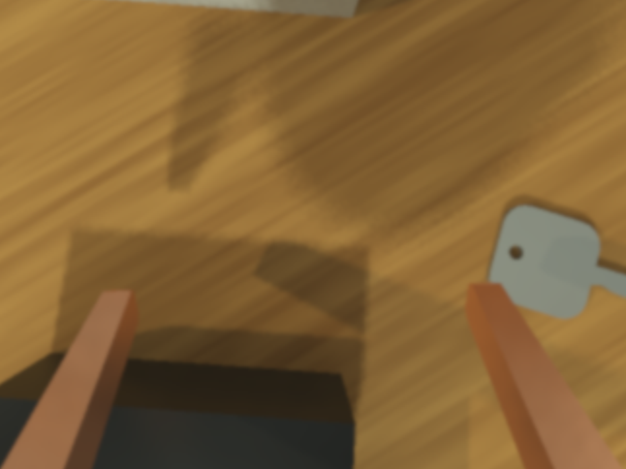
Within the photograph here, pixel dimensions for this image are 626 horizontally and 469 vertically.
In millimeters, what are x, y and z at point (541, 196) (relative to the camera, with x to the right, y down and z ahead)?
(65, -12, 160)

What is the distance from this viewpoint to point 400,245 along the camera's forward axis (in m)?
0.160

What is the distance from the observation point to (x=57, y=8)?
0.497ft

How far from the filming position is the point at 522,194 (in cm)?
16.0

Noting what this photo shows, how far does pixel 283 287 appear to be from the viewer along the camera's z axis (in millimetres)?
159

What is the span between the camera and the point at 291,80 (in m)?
0.156

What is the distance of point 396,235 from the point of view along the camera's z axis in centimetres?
15.9

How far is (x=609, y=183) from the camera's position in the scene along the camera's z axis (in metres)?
0.161

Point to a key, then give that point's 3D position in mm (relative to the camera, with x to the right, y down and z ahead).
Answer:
(566, 268), at (70, 8, 159)

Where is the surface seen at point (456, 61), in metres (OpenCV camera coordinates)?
(0.042, -0.051, 0.157)

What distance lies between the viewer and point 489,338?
11.5 cm
